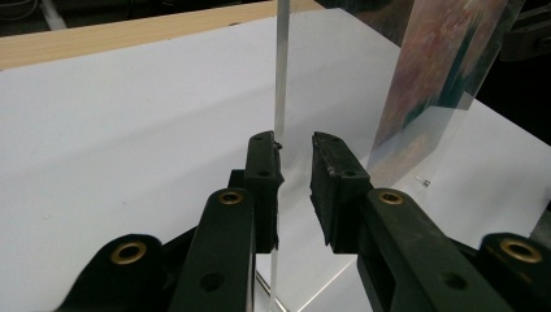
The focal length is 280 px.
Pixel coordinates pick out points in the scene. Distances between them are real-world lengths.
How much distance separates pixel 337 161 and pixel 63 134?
0.309 m

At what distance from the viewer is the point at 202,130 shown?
32.6cm

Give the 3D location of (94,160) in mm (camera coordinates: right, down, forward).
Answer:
(-179, 4, 276)

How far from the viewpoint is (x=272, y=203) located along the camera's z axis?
3.23 inches

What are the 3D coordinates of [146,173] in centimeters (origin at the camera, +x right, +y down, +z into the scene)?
(-12.8, 1.7, 27.9)

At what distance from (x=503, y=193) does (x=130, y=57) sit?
524 mm

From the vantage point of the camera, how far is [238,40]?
1.490 feet

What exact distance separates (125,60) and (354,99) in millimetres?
356

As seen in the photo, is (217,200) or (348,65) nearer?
(217,200)

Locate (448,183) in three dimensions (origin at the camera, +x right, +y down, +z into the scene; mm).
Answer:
(219, 35, 354)

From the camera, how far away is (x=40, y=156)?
0.267 m

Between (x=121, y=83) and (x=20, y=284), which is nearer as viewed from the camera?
(x=20, y=284)

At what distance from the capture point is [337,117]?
0.118m

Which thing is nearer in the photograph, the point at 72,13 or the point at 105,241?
the point at 105,241

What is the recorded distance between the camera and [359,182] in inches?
3.17

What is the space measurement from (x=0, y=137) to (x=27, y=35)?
209 millimetres

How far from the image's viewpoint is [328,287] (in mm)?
245

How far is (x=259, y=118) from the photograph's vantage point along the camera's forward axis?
35.6 cm

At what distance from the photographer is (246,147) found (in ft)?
1.062

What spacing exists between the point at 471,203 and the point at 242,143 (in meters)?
0.287

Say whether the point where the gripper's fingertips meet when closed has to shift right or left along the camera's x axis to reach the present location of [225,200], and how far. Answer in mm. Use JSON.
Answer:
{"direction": "left", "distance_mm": 23}

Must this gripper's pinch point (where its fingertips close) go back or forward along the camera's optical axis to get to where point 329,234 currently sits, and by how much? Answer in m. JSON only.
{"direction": "back", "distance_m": 0.024}

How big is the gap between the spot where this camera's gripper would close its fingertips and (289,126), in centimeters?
1.8

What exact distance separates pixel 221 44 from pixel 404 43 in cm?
35.5

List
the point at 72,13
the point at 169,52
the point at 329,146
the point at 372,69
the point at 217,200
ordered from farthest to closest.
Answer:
1. the point at 72,13
2. the point at 169,52
3. the point at 372,69
4. the point at 329,146
5. the point at 217,200

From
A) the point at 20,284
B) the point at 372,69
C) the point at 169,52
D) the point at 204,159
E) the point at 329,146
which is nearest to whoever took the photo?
the point at 329,146

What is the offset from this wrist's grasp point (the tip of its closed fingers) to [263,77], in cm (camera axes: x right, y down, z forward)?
(-2.8, -11.6, 29.8)
